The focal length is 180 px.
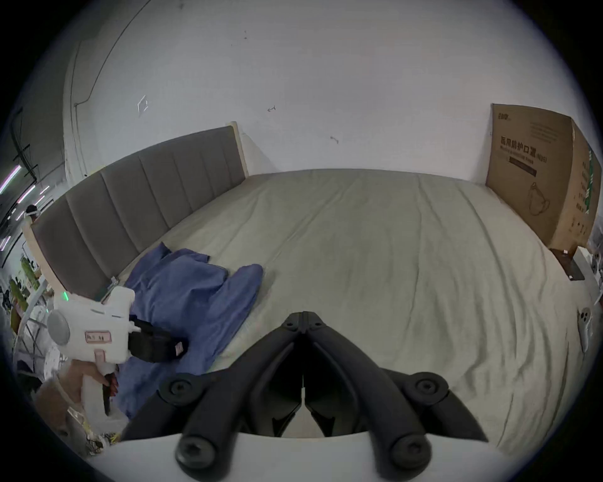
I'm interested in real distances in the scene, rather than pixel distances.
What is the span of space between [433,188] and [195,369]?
2.868ft

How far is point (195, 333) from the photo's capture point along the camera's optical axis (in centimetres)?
23.1

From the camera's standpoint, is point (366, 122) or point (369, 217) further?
point (366, 122)

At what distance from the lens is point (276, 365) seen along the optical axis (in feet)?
0.204

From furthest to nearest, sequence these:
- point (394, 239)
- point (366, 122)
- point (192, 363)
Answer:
point (366, 122) > point (394, 239) > point (192, 363)

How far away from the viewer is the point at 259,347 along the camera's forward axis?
0.236 ft

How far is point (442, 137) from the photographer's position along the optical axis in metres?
0.614

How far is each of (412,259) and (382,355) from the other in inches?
7.68

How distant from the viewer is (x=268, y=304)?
0.269 m

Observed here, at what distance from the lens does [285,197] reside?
635 millimetres

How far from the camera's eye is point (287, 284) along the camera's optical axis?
301 mm

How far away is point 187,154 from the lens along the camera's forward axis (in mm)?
628

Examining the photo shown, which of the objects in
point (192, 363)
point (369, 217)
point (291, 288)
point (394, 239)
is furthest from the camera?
point (369, 217)

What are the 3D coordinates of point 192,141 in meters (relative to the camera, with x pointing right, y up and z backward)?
(-0.504, 0.459, -0.640)

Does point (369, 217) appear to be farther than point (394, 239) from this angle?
Yes

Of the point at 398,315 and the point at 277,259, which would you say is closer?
the point at 398,315

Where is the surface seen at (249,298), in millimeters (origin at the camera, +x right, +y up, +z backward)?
(-85, -93, -274)

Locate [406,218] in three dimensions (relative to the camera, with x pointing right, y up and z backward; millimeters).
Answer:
(276, 60, -415)

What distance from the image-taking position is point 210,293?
28.4cm

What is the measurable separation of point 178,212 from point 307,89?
85.9 centimetres

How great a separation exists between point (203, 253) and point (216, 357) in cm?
28.8

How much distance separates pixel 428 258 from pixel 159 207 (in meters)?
0.863

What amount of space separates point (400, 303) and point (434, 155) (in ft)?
2.905
